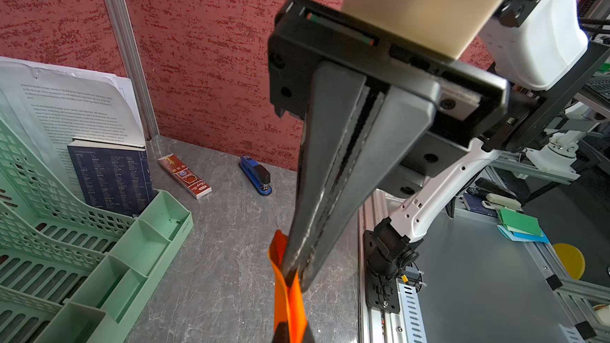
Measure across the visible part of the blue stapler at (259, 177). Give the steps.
Real size ≈ 14.9 cm
Endpoints: (244, 155), (271, 193)
Size in pixels = √((271 − 244)² + (193 − 155)²) = 47 px
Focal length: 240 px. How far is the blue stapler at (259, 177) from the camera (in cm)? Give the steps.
Depth = focal length × real size ÷ size in pixels = 240 × 14.9 ÷ 47 = 76.1 cm
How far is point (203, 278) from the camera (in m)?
0.499
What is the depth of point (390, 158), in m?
0.089
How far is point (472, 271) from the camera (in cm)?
61.2
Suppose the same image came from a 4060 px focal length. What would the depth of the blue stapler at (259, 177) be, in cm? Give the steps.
Depth = focal length × real size ÷ size in pixels = 4060 × 14.9 ÷ 47 = 1287.1 cm
